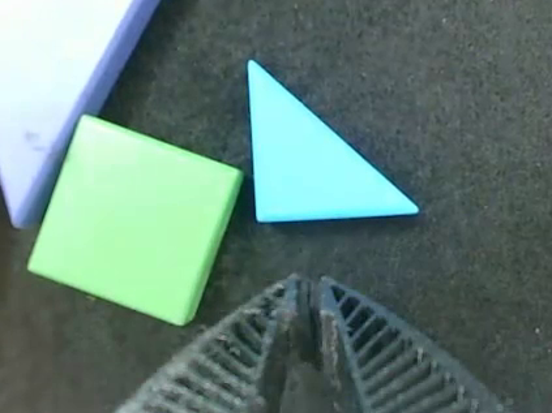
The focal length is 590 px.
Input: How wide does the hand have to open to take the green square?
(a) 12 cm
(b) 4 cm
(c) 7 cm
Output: (b)
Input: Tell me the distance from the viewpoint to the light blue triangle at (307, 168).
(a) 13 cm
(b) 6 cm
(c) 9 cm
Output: (a)
